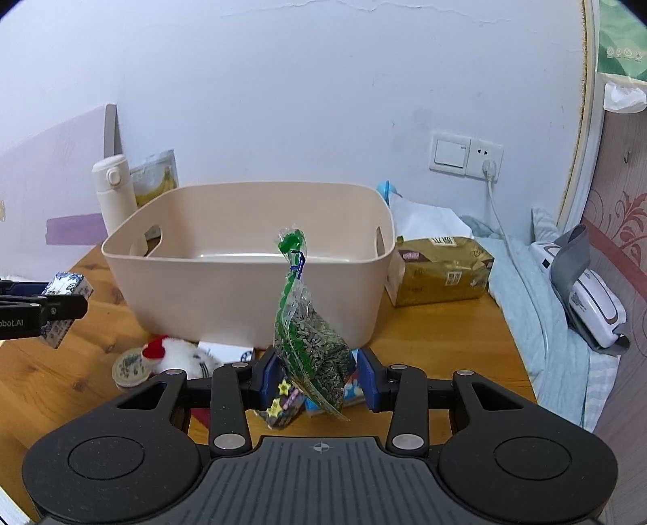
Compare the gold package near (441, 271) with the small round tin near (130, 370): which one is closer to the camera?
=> The small round tin.
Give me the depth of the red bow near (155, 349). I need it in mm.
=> 232 millimetres.
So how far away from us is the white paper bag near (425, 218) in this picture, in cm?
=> 40.1 centimetres.
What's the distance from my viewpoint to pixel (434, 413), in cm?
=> 24.5 centimetres.
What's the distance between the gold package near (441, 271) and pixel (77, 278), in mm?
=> 366 millimetres.
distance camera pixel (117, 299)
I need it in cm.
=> 36.7 centimetres.
